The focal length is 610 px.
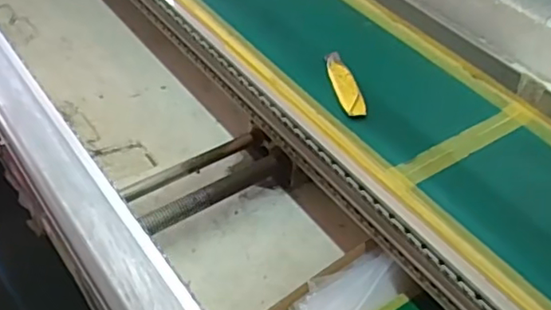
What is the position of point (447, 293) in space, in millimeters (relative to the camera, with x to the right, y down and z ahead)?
(136, 109, 476)

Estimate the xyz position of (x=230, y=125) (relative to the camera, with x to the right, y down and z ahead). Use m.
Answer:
(-0.052, -0.034, 0.708)

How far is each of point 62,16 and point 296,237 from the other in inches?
18.66

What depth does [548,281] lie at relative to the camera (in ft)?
1.50

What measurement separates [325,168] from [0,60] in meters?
0.32

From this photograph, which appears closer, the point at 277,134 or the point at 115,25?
the point at 277,134

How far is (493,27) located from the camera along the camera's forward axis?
66.0cm

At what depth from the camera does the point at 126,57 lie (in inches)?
30.93

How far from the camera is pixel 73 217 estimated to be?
46.7 cm

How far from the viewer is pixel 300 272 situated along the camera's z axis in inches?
22.47

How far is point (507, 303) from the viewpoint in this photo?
43.8 cm

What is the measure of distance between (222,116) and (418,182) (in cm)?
28.3

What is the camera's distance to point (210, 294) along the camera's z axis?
0.55 m

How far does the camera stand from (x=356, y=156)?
532mm

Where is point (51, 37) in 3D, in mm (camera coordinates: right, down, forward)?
(-291, -154, 801)

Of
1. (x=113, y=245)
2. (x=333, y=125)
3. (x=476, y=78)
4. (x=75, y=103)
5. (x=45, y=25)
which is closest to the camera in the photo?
(x=113, y=245)

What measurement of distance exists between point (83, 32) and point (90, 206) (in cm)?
41.1

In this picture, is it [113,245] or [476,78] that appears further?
[476,78]

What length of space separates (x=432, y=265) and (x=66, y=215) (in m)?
0.29

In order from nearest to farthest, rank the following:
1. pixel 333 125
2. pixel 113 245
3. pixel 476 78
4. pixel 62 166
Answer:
pixel 113 245 → pixel 62 166 → pixel 333 125 → pixel 476 78

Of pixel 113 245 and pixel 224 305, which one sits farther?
pixel 224 305

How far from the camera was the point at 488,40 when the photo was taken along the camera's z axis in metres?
0.67

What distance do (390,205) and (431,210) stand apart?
0.116 feet
